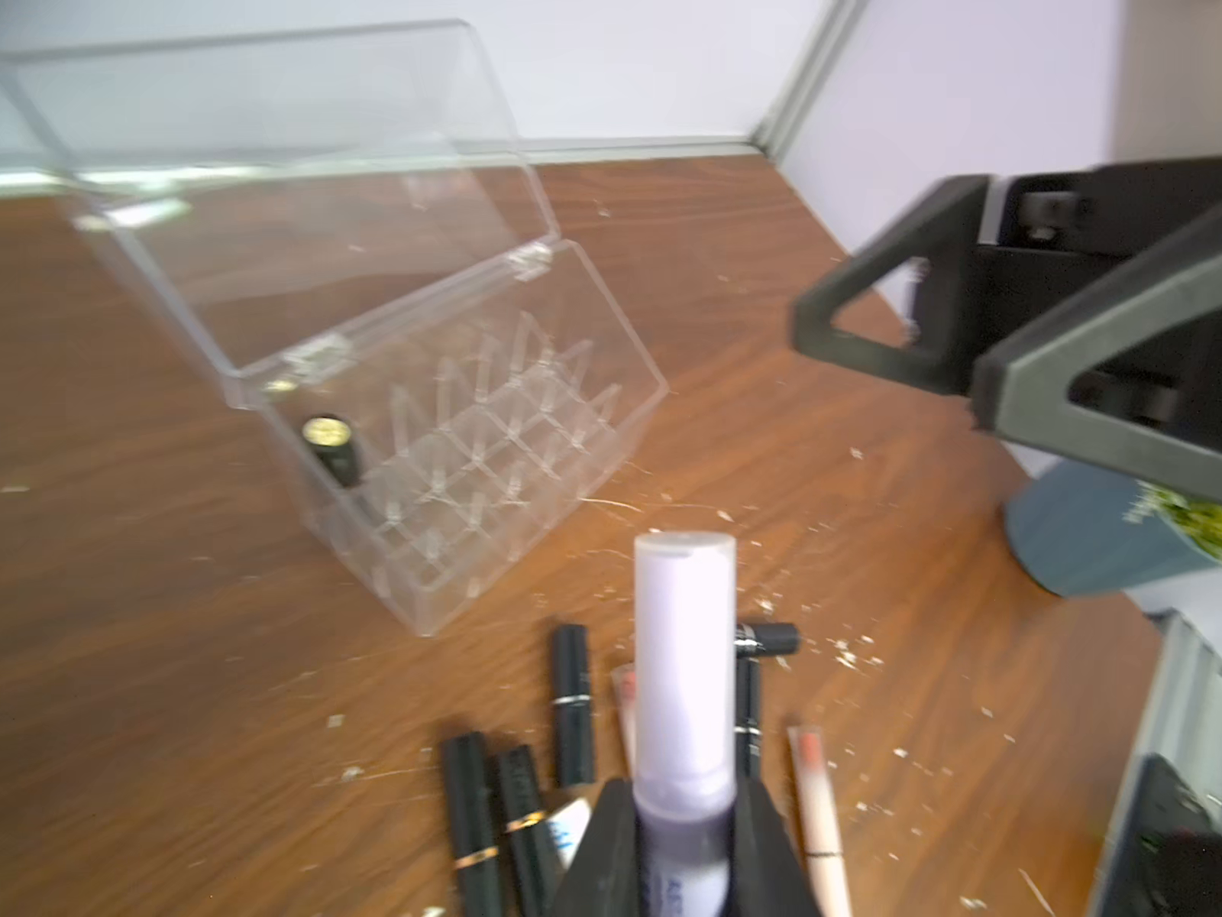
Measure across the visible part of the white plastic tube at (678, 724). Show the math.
Physical span ≈ 1.5 cm
Edges: (636, 724), (732, 724)
Apparent span = 732 - 636 = 96 px
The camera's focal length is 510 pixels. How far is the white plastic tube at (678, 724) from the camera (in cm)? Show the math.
Distance from the camera = focal length × physical span / apparent span = 510 × 1.5 / 96 = 8.0 cm
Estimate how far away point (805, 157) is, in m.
0.666
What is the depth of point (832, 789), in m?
0.320
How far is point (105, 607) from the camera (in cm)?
22.8
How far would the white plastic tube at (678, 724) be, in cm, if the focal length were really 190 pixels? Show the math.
Distance from the camera = focal length × physical span / apparent span = 190 × 1.5 / 96 = 3.0 cm
